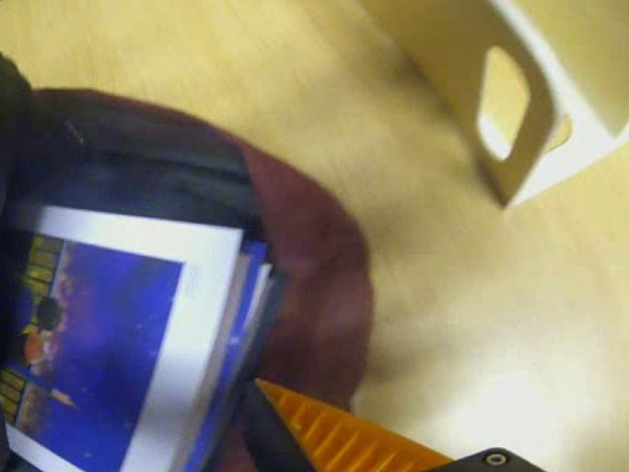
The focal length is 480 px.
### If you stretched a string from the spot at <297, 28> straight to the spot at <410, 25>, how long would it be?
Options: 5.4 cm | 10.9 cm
10.9 cm

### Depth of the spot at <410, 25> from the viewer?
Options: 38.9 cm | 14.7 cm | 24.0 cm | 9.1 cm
24.0 cm

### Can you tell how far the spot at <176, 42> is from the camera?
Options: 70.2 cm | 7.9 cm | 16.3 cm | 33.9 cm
33.9 cm

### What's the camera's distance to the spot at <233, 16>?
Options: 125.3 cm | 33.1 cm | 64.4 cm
33.1 cm

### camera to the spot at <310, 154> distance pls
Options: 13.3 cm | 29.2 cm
29.2 cm

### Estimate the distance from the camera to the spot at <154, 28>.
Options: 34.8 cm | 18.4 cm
34.8 cm

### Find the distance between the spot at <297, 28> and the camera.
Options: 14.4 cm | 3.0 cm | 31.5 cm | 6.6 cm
31.5 cm

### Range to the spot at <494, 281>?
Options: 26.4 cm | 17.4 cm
26.4 cm

